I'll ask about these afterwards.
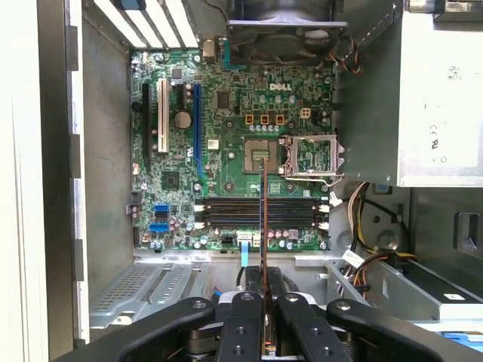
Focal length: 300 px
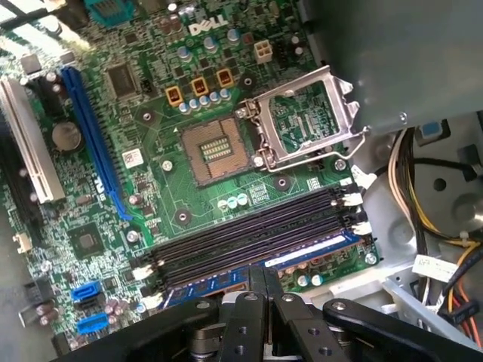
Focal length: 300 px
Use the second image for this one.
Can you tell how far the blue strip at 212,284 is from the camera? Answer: It's 7.6 in away.
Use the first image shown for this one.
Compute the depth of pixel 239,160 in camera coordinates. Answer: 14.4 in from the camera.
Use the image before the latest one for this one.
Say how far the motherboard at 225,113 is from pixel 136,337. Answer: The distance is about 12.0 in.
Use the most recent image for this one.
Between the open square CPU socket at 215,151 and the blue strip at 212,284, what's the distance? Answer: 3.5 in
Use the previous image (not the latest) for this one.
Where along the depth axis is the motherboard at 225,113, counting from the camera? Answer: About 14.3 in.
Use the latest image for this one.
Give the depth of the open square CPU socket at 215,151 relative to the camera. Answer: The open square CPU socket at 215,151 sits about 8.3 in away.
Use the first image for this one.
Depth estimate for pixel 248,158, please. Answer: 14.4 in, roughly.
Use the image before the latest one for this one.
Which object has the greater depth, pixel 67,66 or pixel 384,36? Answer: The farther one is pixel 384,36.
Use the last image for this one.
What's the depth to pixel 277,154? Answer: Maybe 8.0 in.
